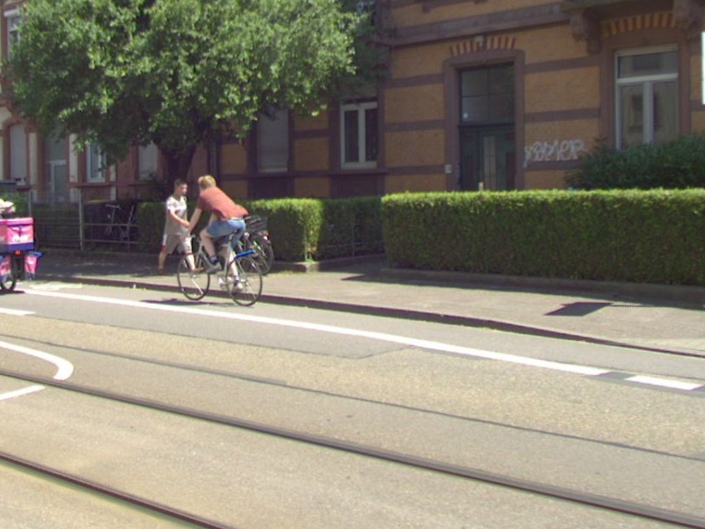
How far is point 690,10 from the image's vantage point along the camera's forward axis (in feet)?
50.3

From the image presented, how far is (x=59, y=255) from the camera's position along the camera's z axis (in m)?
12.5

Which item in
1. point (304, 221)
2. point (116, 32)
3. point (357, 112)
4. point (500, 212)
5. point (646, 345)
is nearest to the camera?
point (646, 345)

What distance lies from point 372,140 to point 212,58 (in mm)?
6751

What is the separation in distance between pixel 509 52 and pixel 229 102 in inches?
250

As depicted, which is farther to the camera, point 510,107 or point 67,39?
point 510,107

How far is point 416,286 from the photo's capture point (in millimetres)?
12007

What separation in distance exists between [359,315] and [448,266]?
3319 millimetres

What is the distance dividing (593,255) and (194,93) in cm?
696

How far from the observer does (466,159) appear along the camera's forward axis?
18.8 metres

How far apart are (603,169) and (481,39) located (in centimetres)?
403

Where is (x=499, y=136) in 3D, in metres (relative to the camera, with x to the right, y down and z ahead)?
(2.98, -2.60, 18.37)

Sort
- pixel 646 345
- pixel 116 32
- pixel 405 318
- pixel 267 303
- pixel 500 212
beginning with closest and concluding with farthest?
pixel 646 345
pixel 405 318
pixel 267 303
pixel 500 212
pixel 116 32

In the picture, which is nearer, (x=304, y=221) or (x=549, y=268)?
(x=549, y=268)

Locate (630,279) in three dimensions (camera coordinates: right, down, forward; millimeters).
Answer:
(3365, 154, 11380)

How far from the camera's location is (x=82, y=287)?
1291cm

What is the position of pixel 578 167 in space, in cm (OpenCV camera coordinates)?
(416, -181, 1698)

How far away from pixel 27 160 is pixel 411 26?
47.2ft

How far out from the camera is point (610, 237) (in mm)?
11475

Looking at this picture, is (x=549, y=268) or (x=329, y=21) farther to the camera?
(x=329, y=21)

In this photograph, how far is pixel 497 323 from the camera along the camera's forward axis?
9.38 meters

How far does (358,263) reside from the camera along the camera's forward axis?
14.8 metres

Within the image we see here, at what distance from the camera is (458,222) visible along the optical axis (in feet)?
41.6
